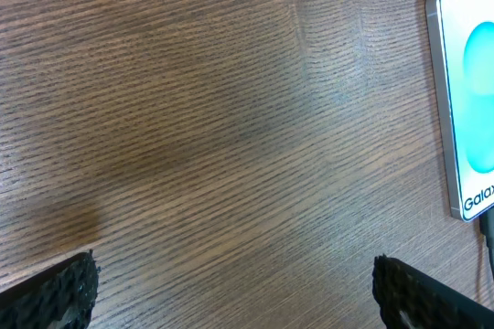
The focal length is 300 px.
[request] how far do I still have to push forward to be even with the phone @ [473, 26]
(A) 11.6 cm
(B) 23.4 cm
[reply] (A)
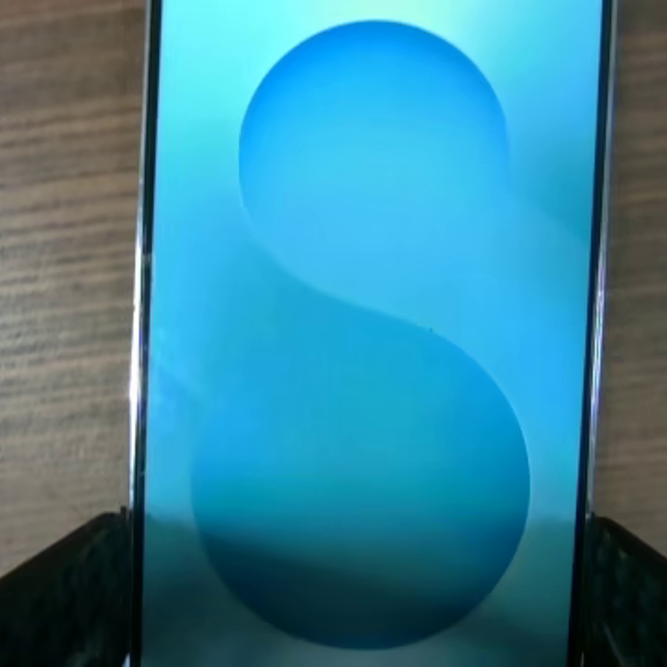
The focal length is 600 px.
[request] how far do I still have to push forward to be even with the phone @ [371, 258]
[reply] 1.4 cm
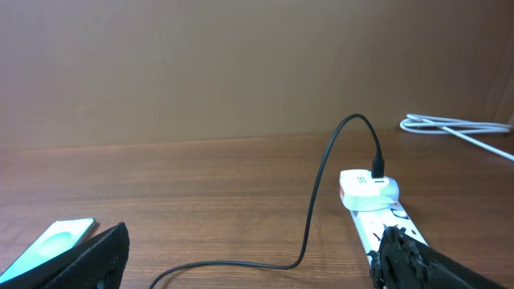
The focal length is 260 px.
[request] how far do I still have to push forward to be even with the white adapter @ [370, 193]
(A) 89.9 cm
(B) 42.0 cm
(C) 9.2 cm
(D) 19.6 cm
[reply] (D)
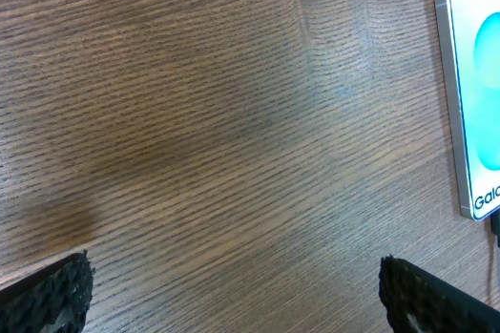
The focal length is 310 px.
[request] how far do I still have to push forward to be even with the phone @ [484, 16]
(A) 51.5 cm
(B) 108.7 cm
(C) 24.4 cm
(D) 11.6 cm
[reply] (D)
